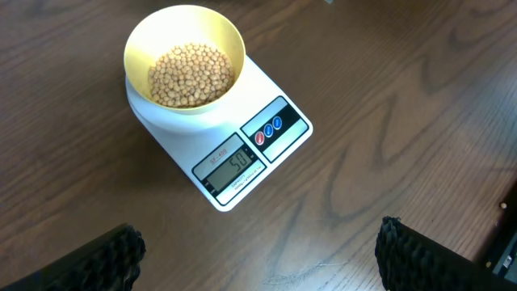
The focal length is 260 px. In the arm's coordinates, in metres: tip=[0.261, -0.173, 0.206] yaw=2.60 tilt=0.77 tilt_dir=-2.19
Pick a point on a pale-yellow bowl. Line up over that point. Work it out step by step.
Pale-yellow bowl: pixel (182, 24)
Spot straight below the gripper: (245, 233)
Gap right in the picture ≈ -0.078 m
Gap up in the picture ≈ 0.219 m
Picture right, in the arm's axes = (cos(yaw), sin(yaw)) = (cos(2.60), sin(2.60)) = (-0.857, 0.516)
Picture up, in the arm's axes = (-sin(yaw), cos(yaw)) = (-0.516, -0.857)
Move = gap right · picture right + gap up · picture up = -0.078 · (-0.857, 0.516) + 0.219 · (-0.516, -0.857) = (-0.046, -0.228) m
New position = tip + move = (0.261, -0.173) + (-0.046, -0.228) = (0.215, -0.401) m
Length of the move = √((-0.046)² + (-0.228)²) = 0.233 m
Already lined up (within 0.02 m)? 0.233 ≥ 0.02, so no
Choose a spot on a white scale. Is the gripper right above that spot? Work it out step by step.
White scale: pixel (229, 144)
Spot straight below the gripper: (245, 233)
Gap right in the picture ≈ -0.022 m
Gap up in the picture ≈ 0.098 m
Picture right, in the arm's axes = (cos(yaw), sin(yaw)) = (cos(2.60), sin(2.60)) = (-0.857, 0.516)
Picture up, in the arm's axes = (-sin(yaw), cos(yaw)) = (-0.516, -0.857)
Move = gap right · picture right + gap up · picture up = -0.022 · (-0.857, 0.516) + 0.098 · (-0.516, -0.857) = (-0.032, -0.095) m
New position = tip + move = (0.261, -0.173) + (-0.032, -0.095) = (0.229, -0.268) m
Length of the move = √((-0.032)² + (-0.095)²) = 0.100 m
Lined up (within 0.02 m)? 0.100 ≥ 0.02, so no
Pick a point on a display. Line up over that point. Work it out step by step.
Display: pixel (237, 162)
Spot straight below the gripper: (245, 233)
Gap right in the picture ≈ -0.011 m
Gap up in the picture ≈ 0.078 m
Picture right, in the arm's axes = (cos(yaw), sin(yaw)) = (cos(2.60), sin(2.60)) = (-0.857, 0.516)
Picture up, in the arm's axes = (-sin(yaw), cos(yaw)) = (-0.516, -0.857)
Move = gap right · picture right + gap up · picture up = -0.011 · (-0.857, 0.516) + 0.078 · (-0.516, -0.857) = (-0.031, -0.073) m
New position = tip + move = (0.261, -0.173) + (-0.031, -0.073) = (0.230, -0.246) m
Length of the move = √((-0.031)² + (-0.073)²) = 0.079 m
Already lined up (within 0.02 m)? 0.079 ≥ 0.02, so no
